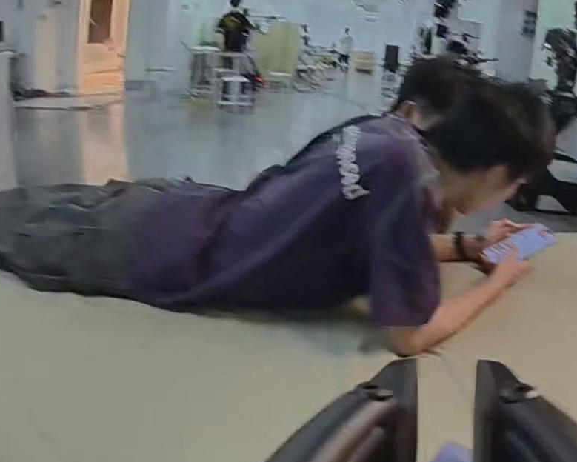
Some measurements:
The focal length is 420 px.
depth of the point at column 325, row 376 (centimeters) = 54.6
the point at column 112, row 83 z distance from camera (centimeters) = 669.1
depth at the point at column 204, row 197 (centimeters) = 76.0
